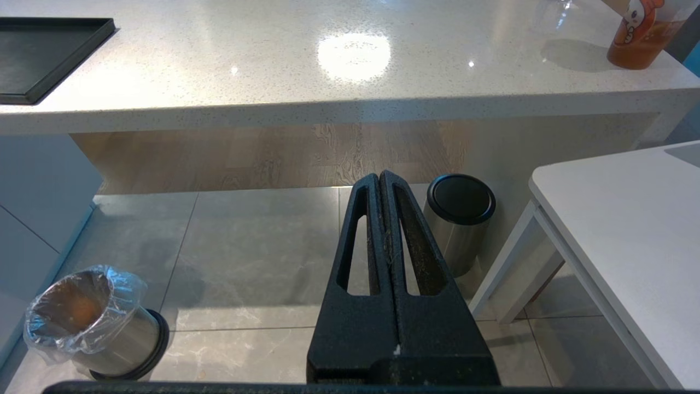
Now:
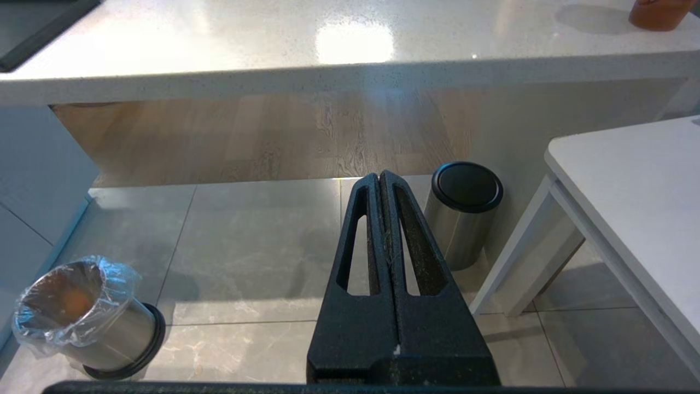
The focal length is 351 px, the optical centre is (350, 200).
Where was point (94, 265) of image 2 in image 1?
[102, 274]
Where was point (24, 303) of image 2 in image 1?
[35, 311]
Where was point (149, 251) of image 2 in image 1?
[152, 258]
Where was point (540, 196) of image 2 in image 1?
[526, 217]
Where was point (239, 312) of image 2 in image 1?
[241, 318]
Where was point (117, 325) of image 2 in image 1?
[124, 333]
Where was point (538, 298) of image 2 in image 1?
[529, 306]
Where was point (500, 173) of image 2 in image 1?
[493, 186]
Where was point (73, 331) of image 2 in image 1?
[83, 339]
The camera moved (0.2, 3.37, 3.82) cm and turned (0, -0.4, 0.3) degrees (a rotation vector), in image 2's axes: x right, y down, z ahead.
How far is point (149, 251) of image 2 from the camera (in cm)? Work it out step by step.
Same point in image 1: (152, 258)
Lens distortion: small
Corrected for the turn = (152, 258) rotated by (0, 0.4, -0.3) degrees = (156, 259)
Shift in y = 259 − 251 = 8 px, too small to triangulate
Estimated depth ≈ 120.8 cm
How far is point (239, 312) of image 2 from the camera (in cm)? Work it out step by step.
Same point in image 1: (241, 318)
Lens distortion: small
Corrected for the turn = (241, 318) rotated by (0, 0.4, -0.3) degrees = (244, 318)
Shift in y = 318 − 312 = 6 px, too small to triangulate
Estimated depth ≈ 106.5 cm
